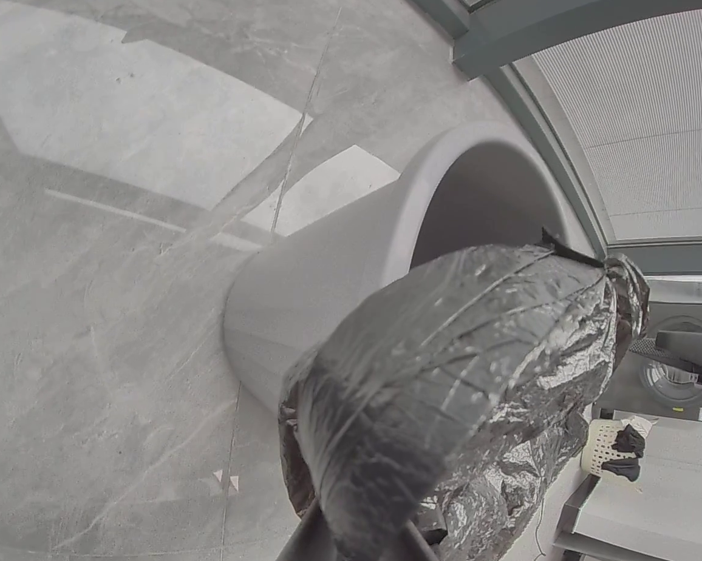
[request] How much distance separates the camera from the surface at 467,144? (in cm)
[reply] 11.4 cm
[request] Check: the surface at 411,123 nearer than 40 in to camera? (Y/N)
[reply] Y
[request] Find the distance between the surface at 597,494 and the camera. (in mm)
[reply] 1090 mm
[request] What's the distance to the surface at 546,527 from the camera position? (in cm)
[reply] 93.7 cm
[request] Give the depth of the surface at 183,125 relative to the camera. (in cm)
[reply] 25.8 cm
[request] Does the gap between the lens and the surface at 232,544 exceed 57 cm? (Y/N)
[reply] N
